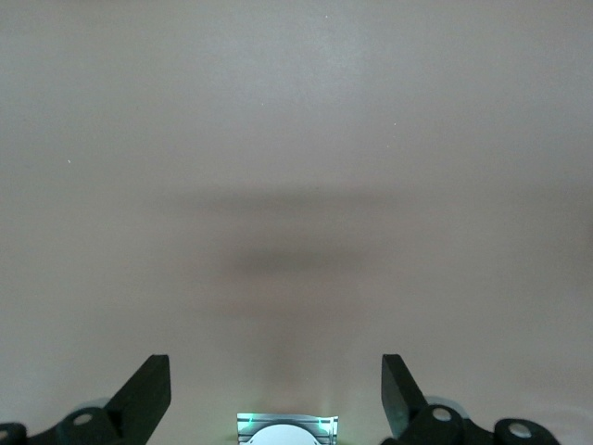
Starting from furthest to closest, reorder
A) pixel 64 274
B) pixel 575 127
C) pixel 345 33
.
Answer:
pixel 64 274 → pixel 575 127 → pixel 345 33

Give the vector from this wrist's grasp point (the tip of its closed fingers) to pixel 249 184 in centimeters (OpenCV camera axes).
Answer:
(-6.5, -12.6, 38.4)

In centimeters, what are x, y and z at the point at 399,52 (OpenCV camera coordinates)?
(13.7, -23.7, 48.6)

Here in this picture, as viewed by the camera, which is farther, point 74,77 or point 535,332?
point 535,332

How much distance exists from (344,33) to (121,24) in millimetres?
298

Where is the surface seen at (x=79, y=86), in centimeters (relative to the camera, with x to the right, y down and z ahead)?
(-31.1, -19.7, 50.2)

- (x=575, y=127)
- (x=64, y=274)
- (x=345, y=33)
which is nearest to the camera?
(x=345, y=33)

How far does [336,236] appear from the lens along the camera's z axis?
57.5cm

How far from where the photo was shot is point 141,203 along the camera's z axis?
559 millimetres

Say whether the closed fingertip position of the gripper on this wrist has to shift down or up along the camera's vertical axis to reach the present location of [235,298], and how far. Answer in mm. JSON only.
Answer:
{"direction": "down", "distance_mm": 61}

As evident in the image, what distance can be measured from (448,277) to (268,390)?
392mm

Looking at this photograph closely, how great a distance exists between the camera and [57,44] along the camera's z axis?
0.485 meters

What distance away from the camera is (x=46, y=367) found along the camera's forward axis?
665 mm

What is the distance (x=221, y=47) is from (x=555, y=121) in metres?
0.485

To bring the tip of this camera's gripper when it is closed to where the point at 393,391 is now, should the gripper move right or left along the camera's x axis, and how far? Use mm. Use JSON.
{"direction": "right", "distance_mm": 45}

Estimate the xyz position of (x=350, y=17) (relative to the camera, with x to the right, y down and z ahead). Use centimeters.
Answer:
(6.8, -27.7, 47.2)

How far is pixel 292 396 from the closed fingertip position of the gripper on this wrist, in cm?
58.2

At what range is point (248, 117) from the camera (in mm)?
515

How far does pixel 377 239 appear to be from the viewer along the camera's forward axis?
1.891ft

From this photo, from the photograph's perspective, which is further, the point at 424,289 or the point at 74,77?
the point at 424,289

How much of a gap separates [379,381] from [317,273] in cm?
25.4

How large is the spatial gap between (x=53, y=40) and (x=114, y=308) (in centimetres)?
41.8

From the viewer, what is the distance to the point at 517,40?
0.479 metres

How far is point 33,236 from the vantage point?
57.8cm

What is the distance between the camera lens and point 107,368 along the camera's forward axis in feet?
2.177

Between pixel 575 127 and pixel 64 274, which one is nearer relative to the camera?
pixel 575 127

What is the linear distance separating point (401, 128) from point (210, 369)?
0.533 meters
